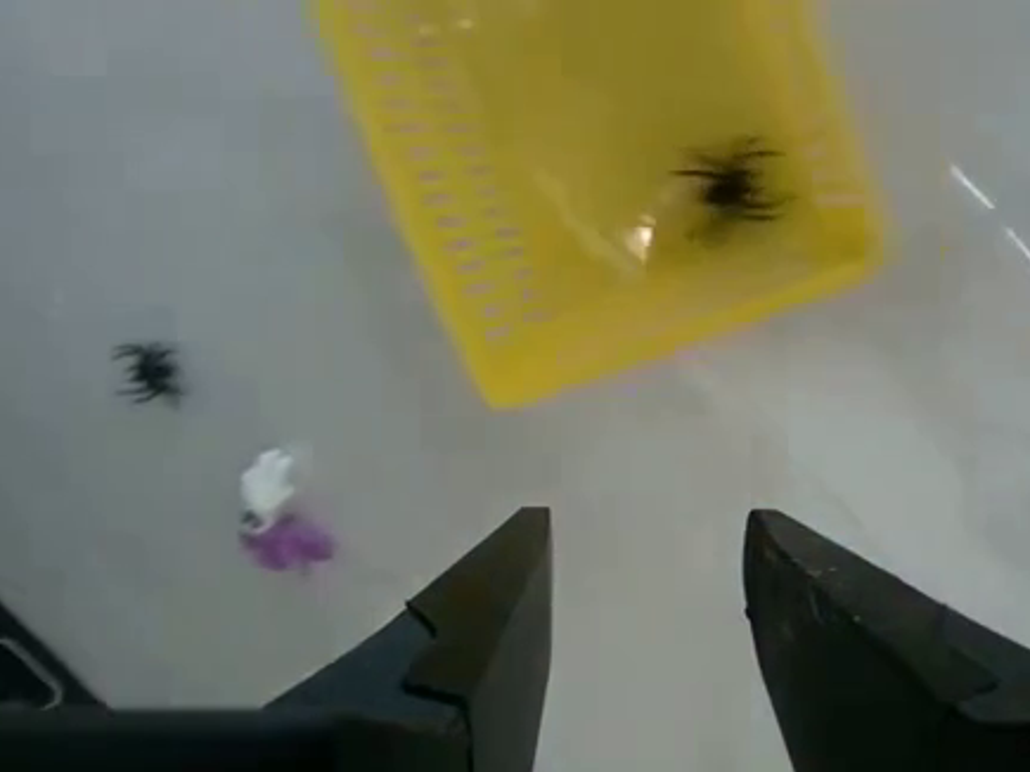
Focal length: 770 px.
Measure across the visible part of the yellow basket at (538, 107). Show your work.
True size ≈ 11.2 cm
Edge pixels: (395, 211), (823, 57)
Size in pixels = sqrt((823 - 395)^2 + (211 - 57)^2) = 455 px
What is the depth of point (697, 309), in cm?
20.6
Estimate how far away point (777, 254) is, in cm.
22.2
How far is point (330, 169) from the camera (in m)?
0.27
